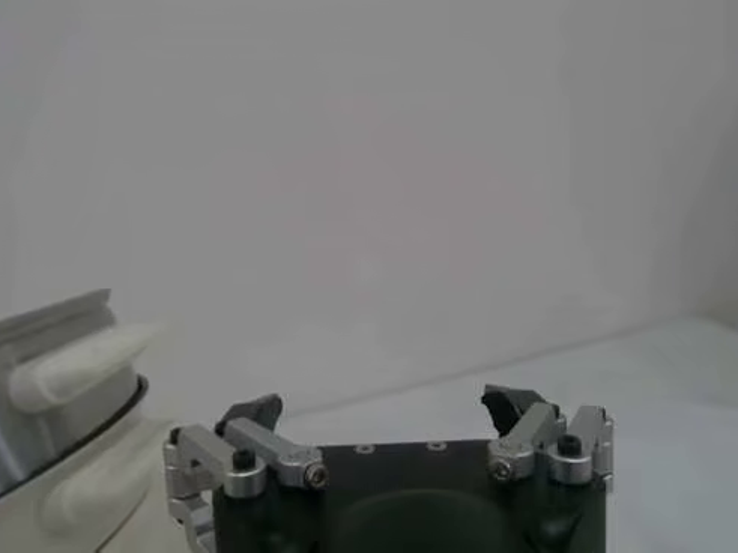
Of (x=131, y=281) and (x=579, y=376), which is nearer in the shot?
(x=579, y=376)

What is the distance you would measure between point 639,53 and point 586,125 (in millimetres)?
86

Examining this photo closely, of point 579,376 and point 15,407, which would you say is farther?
point 579,376

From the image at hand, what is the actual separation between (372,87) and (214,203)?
0.730ft

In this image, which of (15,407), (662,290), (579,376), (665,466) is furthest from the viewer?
(662,290)

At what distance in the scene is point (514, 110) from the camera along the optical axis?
539mm

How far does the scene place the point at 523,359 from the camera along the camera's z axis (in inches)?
23.32

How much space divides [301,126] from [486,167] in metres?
0.210

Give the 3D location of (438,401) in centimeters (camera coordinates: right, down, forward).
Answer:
(7.5, 13.8, 54.3)

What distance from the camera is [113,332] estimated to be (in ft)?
0.968

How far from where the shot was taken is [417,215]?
0.566m

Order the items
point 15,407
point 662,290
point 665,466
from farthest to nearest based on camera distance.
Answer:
point 662,290, point 665,466, point 15,407

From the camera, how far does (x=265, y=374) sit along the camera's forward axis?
612 millimetres

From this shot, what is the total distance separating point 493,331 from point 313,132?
0.310 m

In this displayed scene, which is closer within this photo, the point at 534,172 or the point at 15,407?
the point at 15,407

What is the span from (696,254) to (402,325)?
34.2 centimetres

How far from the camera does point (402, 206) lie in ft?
1.855

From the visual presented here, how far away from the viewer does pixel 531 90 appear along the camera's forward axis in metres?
0.534

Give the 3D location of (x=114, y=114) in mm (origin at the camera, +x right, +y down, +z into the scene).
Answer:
(-294, -187, 565)

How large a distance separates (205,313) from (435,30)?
41.3 cm

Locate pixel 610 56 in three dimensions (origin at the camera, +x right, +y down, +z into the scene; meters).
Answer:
(0.252, -0.230, 0.523)

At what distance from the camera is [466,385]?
0.568m

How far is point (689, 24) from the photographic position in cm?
51.3
